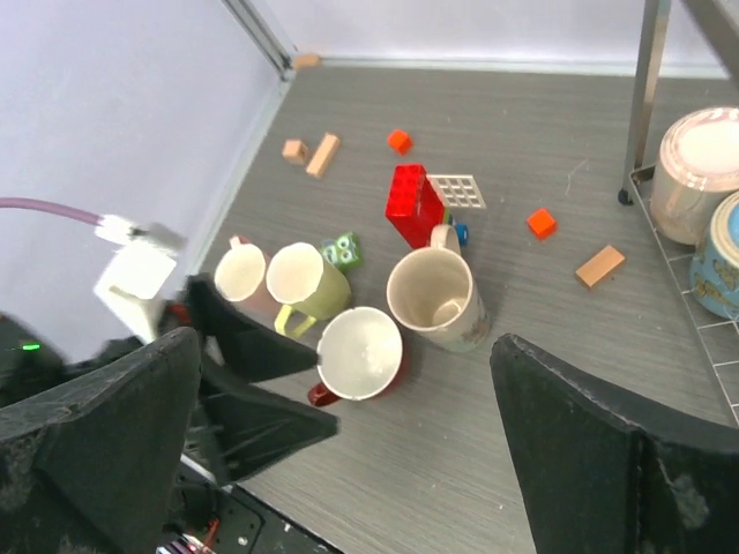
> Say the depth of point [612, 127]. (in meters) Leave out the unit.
0.658
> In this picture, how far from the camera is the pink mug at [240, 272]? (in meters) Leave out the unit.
0.686
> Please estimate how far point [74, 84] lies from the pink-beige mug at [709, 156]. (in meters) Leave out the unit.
0.780
